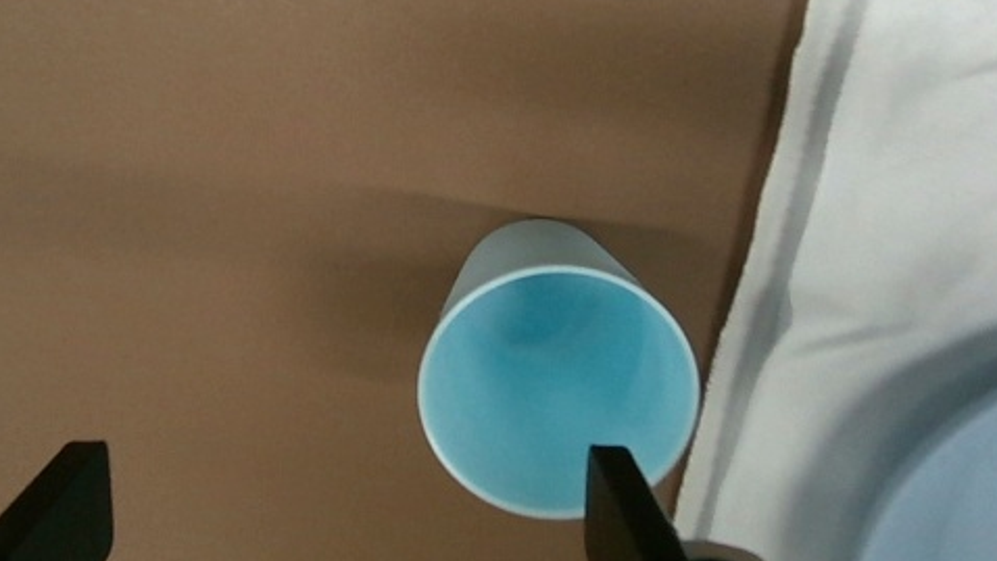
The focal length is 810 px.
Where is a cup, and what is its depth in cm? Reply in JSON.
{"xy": [551, 359], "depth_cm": 30.0}
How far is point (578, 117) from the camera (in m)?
0.285
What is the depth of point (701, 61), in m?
0.277
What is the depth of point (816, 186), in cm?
28.1
